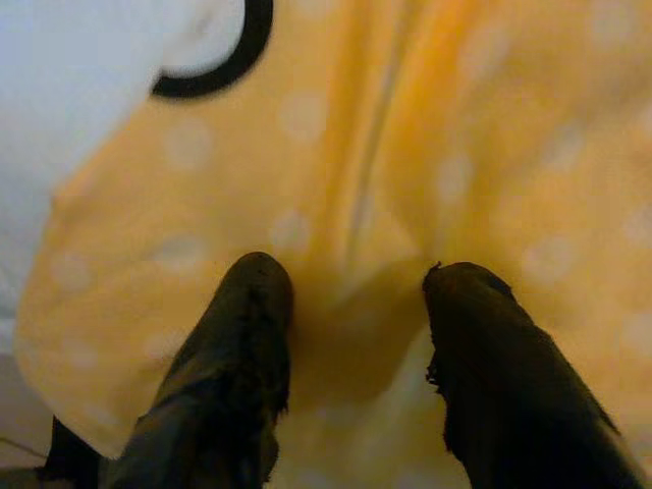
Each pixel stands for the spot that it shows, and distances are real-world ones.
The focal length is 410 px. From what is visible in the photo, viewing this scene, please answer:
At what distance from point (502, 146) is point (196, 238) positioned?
74mm

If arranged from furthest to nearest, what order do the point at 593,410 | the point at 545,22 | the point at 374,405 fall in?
the point at 374,405, the point at 545,22, the point at 593,410

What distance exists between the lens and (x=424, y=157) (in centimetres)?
9.4

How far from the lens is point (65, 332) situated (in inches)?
4.25

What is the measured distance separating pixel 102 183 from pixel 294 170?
4.6 cm

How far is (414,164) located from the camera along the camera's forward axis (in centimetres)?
9.4

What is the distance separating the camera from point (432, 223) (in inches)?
3.86

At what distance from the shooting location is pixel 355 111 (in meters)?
0.09

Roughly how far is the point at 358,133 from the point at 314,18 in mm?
25

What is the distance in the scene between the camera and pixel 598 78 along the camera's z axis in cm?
8.6

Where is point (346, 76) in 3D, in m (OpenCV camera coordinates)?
(0.004, -0.036, 0.089)

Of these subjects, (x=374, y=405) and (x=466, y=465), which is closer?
(x=466, y=465)

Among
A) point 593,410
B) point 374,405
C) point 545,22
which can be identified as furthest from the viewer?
point 374,405

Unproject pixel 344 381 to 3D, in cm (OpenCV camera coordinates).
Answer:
(0.4, 3.7, 10.8)

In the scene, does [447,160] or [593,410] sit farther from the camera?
[447,160]

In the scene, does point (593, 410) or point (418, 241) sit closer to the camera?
point (593, 410)

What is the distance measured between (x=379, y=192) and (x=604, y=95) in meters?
0.05

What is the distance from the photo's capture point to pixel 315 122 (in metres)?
0.09

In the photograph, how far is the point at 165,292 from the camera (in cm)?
10.3

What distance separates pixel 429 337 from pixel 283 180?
5.3 centimetres

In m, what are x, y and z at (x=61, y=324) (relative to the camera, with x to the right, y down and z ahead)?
(-0.070, 0.022, 0.107)

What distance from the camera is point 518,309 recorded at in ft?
0.26
